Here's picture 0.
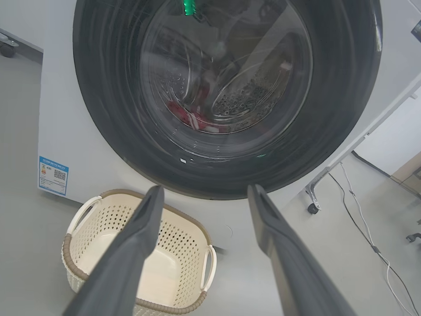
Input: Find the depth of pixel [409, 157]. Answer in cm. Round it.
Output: 300
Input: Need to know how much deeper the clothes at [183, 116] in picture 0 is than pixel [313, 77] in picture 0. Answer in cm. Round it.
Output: 6
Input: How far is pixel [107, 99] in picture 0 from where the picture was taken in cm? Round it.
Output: 37
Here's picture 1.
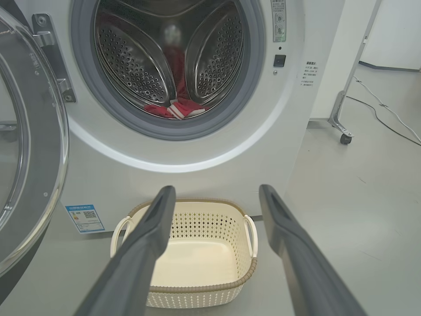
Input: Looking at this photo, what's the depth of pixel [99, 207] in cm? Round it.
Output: 54
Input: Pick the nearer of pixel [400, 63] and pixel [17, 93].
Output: pixel [17, 93]
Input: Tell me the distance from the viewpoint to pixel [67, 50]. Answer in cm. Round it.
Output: 37
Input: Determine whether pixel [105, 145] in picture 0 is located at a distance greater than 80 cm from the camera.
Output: No
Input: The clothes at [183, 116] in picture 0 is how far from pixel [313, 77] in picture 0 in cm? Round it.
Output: 25
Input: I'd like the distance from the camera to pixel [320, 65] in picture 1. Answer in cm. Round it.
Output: 42
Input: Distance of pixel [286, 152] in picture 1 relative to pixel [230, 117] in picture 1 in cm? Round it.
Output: 17
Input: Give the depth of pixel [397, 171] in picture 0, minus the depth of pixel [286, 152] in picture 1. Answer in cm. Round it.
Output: 261
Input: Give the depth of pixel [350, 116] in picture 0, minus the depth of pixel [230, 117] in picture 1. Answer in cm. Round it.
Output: -10
